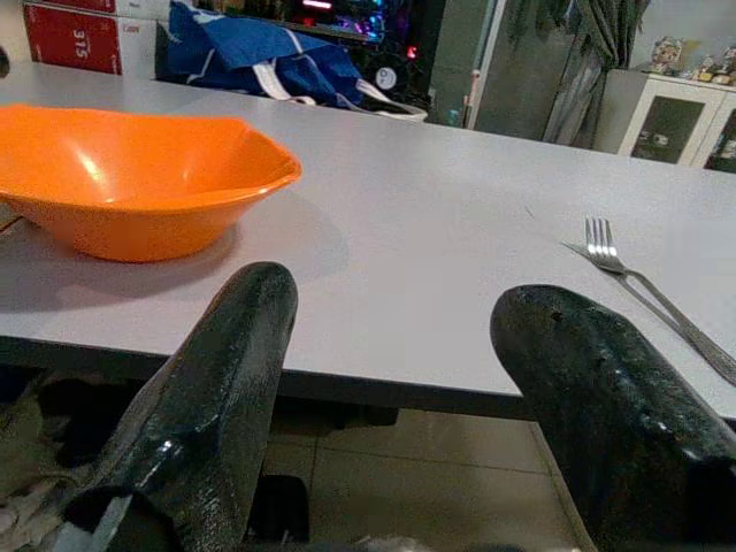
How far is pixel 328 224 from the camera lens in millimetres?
371

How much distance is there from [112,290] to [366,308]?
0.141 metres

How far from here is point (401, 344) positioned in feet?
0.818

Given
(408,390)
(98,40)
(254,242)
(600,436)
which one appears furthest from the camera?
(98,40)

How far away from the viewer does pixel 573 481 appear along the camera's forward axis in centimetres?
7.3

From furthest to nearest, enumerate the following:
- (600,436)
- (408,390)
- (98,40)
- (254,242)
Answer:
(98,40), (254,242), (408,390), (600,436)

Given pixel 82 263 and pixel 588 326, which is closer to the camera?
pixel 588 326

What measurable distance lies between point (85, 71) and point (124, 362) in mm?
807

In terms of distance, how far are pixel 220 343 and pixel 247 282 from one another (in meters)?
0.019

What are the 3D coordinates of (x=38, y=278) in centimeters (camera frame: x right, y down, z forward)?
(-17.9, 0.4, 25.1)

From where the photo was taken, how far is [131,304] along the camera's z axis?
0.245 m

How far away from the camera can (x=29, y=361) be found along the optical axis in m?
0.214

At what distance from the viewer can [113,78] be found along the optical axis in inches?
31.47

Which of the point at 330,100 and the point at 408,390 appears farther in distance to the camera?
the point at 330,100

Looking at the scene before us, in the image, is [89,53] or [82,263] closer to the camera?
[82,263]

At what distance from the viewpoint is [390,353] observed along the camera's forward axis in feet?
0.790

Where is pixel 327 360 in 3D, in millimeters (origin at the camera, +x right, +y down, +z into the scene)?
(-20, 44, 228)

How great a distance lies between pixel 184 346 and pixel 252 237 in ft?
0.892

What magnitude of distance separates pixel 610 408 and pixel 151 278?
0.846ft

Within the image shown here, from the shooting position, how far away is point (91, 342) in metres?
0.215

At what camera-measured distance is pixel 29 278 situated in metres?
0.250

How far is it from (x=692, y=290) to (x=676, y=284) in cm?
1.2

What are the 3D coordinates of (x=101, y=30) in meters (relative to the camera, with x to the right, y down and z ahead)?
(-0.459, -0.414, 0.798)
